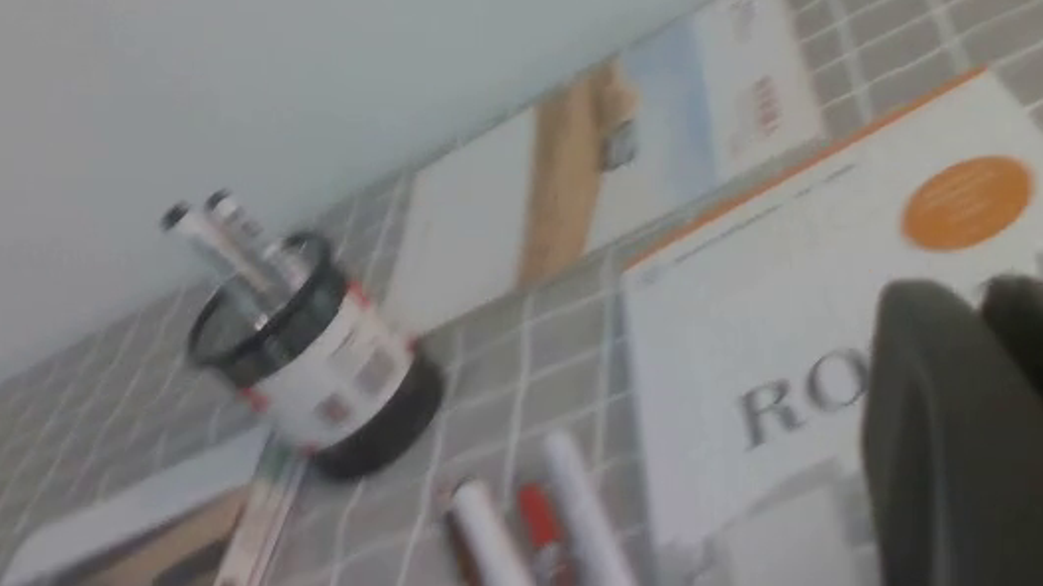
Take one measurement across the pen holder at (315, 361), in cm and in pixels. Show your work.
Real span ≈ 7.1 cm
Edge pixels: (262, 412), (377, 311)
Span in pixels = √((377 − 262)² + (412 − 311)²) = 153 px
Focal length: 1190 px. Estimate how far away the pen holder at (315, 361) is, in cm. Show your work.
Distance = focal length × real span / span in pixels = 1190 × 7.1 / 153 = 55.2 cm
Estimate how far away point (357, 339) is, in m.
0.566
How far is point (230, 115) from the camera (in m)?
0.894
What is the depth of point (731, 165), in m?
0.606
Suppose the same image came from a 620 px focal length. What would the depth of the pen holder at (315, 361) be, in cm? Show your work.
Distance = focal length × real span / span in pixels = 620 × 7.1 / 153 = 28.8 cm
